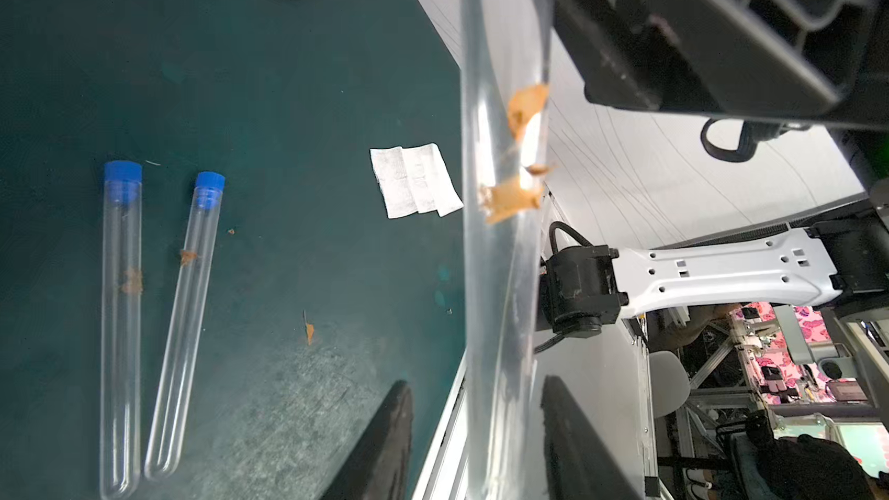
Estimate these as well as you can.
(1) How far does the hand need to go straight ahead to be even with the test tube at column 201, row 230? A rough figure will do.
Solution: 13 centimetres.
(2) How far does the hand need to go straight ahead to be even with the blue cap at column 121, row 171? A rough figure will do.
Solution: 12 centimetres.
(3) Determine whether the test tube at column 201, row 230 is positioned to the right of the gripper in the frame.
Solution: Nope.
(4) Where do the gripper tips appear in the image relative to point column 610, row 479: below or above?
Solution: Above.
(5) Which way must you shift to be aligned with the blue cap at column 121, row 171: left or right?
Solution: Left.
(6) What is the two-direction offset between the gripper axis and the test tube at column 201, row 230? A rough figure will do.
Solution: 17 centimetres left / 3 centimetres down.
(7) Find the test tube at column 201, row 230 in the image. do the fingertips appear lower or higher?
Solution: Lower.
